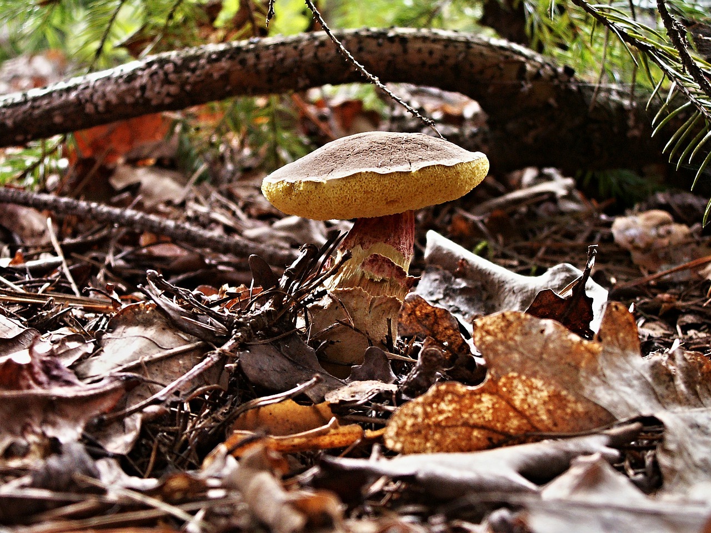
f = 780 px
What distance separates the mushroom from the camera? (in mm) Answer in a sentence.
Answer:
The depth at the mushroom is 241 mm.
Given the point at (149, 322) and the point at (531, 61), return the one closer to the camera. Answer in a sentence.
Answer:
Comparing how far the point at (149, 322) and the point at (531, 61) are from the camera, the nearer is the point at (149, 322).
What's the straight distance from the mushroom at pixel (377, 225) over to the mushroom cap at pixel (375, 176)? (in mm) Answer in a sentence.
Answer:
A string stretched from the mushroom at pixel (377, 225) to the mushroom cap at pixel (375, 176) would measure 35 mm.
distance from camera to the mushroom cap at pixel (375, 176)? (in mm) Answer in a sentence.
Answer:
The distance from the camera to the mushroom cap at pixel (375, 176) comes out to 208 mm.
What depth would a depth sensor at the camera report for the point at (634, 131)? (in mm) Answer in a sentence.
Answer:
The z-distance from the camera to the point at (634, 131) is 354 mm.
Next, the distance between the point at (149, 322) and the point at (531, 61). (in mm) Answer in a sentence.
Answer:
As the crow flies, the point at (149, 322) to the point at (531, 61) is 221 mm.
Tell me the distance from the viewpoint to the point at (178, 81). (in mm) Answer in a sentence.
Answer:
The distance from the camera to the point at (178, 81) comes out to 340 mm.
